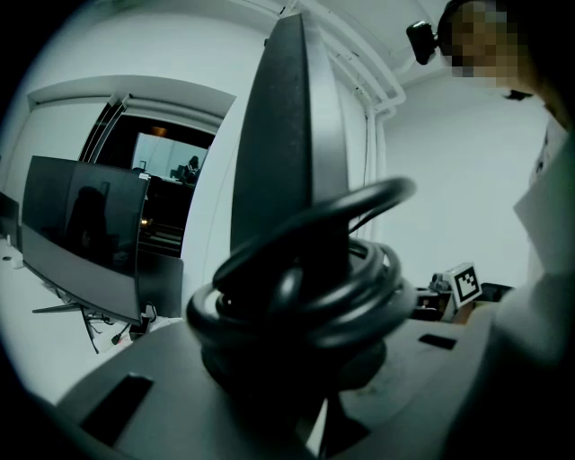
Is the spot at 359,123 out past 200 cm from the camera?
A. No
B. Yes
A
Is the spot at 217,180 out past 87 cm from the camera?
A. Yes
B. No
B
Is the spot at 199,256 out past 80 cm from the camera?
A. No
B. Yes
A
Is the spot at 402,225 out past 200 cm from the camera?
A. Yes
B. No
B
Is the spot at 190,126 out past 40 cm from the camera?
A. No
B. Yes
B
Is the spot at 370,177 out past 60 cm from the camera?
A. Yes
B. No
A
